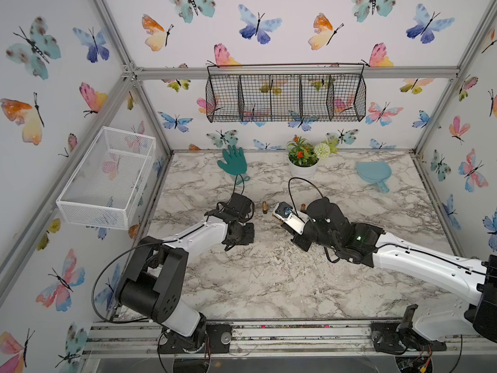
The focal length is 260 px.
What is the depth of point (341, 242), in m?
0.573
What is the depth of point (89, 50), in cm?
78.3
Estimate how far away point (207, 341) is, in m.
0.743
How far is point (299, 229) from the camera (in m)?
0.659
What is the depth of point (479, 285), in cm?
42.5
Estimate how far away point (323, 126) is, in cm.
118.7
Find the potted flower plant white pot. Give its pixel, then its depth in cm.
(304, 157), 100.6 cm
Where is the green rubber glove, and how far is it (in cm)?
(235, 164), 118.9 cm
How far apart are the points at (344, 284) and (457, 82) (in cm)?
83.4
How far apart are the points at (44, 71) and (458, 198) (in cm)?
138.7
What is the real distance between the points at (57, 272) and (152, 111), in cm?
66.0
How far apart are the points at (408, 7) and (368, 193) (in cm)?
65.1
